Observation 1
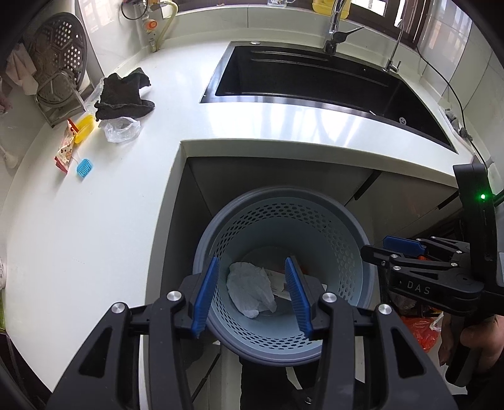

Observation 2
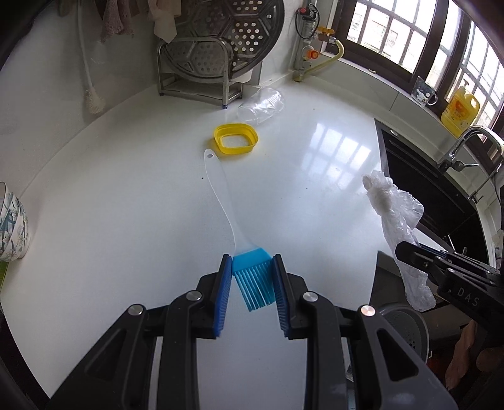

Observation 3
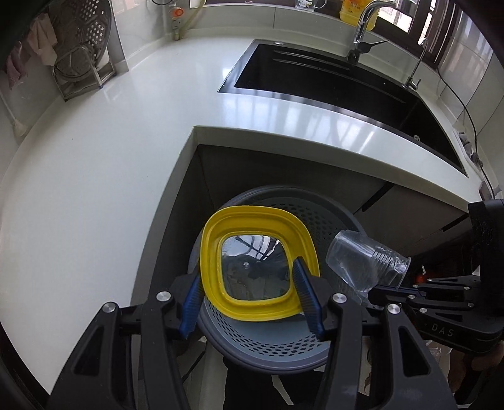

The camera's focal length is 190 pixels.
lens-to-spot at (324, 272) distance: 35.1 cm.
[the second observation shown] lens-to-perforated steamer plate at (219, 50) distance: 28.6 cm.
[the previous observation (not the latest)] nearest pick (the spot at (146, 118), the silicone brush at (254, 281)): The silicone brush at (254, 281).
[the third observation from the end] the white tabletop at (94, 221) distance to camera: 19.3 cm.
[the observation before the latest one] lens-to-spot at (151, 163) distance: 27.3 cm.
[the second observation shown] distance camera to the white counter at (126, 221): 21.4 cm.
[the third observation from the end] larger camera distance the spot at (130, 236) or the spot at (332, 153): The spot at (332, 153).
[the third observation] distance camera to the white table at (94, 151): 21.6 cm.
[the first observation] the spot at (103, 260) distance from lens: 17.3 cm.
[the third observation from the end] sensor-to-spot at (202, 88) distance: 31.0 cm.
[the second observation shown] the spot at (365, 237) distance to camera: 24.5 cm.
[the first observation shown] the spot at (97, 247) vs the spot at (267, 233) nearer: The spot at (97, 247).
